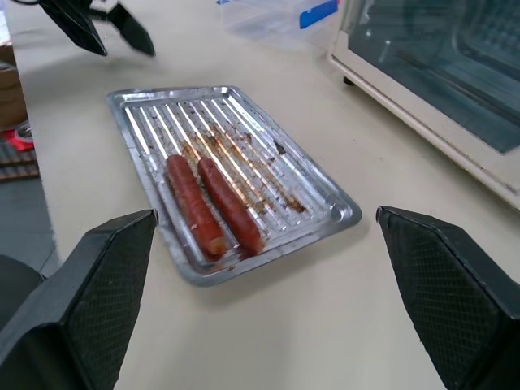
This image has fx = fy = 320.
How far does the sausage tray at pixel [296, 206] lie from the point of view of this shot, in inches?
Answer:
10.2
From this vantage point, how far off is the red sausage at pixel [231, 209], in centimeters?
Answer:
22.7
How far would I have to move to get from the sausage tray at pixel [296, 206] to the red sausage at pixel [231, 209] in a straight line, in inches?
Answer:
2.3
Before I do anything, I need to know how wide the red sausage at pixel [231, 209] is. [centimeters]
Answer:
1.8
